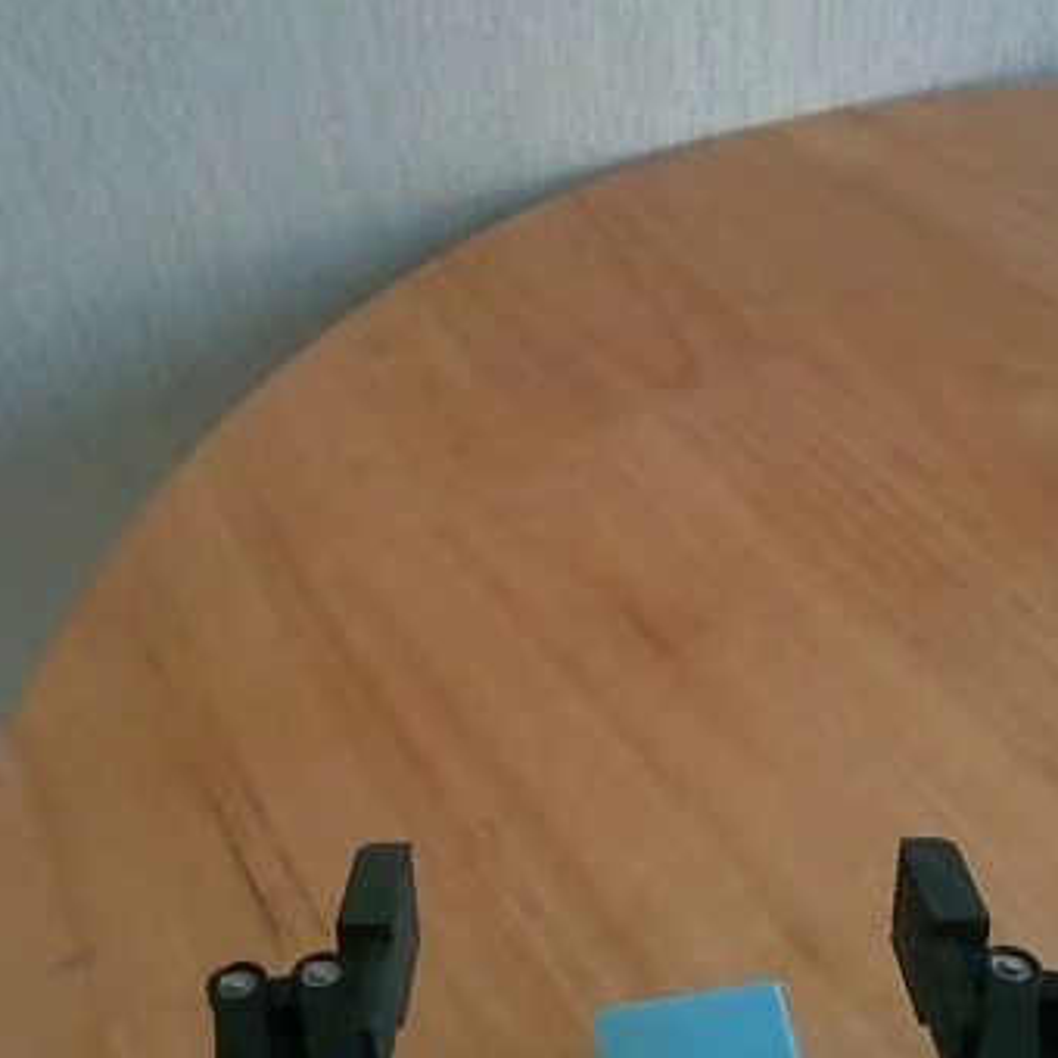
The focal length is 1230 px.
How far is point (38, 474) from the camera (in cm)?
45.7
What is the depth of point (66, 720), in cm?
27.9
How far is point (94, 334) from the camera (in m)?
0.426
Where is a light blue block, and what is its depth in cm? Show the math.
Location: (714, 1043)
Edge pixels: (602, 1051), (794, 1039)
Size in pixels = √((794 − 602)² + (1051 − 1039)²) = 192 px
True size ≈ 3.0 cm
Depth = focal length × true size ÷ size in pixels = 1230 × 3.0 ÷ 192 = 19.2 cm
